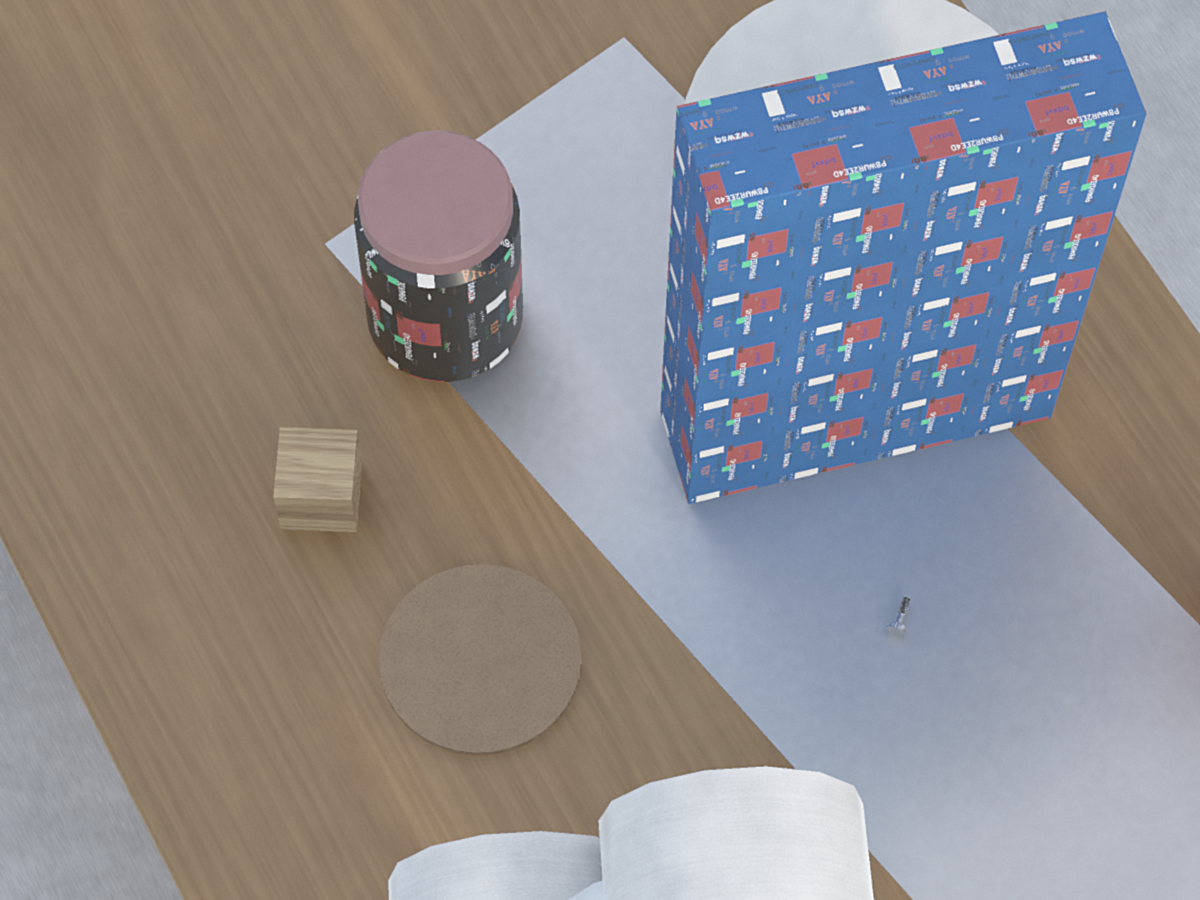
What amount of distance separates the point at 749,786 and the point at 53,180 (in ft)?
2.100

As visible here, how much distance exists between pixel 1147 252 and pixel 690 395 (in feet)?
4.275

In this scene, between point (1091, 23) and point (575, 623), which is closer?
point (1091, 23)

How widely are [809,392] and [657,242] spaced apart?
0.184m

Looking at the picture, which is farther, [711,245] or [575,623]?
[575,623]

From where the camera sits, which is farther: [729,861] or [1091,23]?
[1091,23]

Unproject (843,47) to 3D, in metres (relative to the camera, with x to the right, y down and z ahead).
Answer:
(0.133, -0.220, 1.651)

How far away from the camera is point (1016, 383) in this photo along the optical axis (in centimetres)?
151.1

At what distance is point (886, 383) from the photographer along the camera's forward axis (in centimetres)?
147.1

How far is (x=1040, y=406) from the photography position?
1.544 m

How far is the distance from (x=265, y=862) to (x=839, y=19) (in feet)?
1.832

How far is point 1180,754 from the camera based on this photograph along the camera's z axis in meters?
1.482

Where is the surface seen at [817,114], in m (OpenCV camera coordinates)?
(0.093, -0.143, 1.294)

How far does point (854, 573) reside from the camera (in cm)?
152.3

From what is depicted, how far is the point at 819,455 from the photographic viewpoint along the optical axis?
152.7 centimetres

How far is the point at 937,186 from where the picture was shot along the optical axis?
1.306 meters

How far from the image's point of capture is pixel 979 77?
1.303 m
